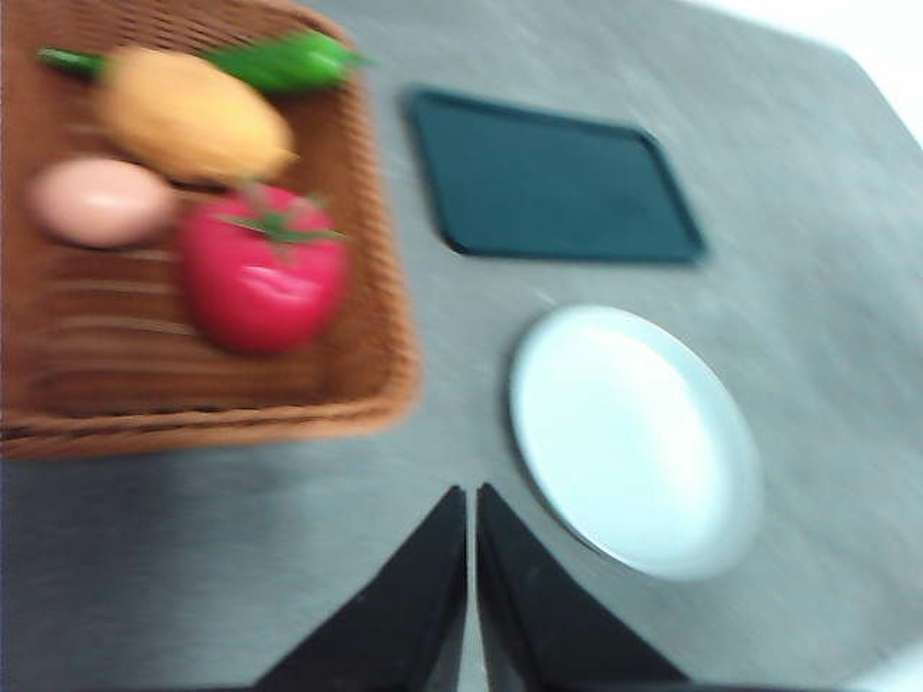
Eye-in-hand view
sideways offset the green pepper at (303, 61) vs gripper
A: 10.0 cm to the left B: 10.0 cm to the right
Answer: A
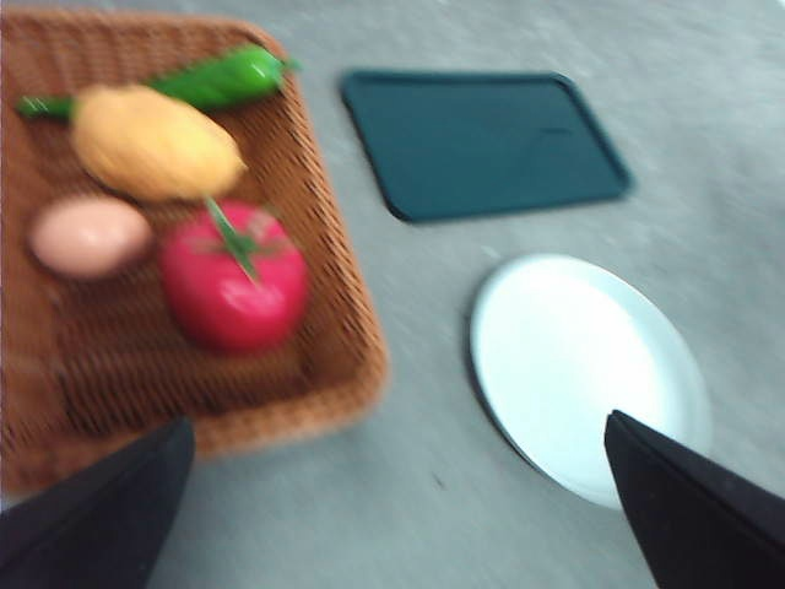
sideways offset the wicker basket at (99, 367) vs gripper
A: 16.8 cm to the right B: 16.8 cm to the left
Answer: B
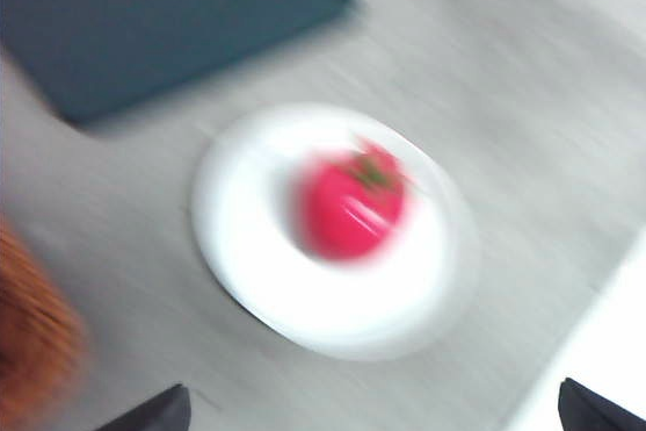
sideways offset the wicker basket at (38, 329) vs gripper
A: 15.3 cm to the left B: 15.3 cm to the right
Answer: A
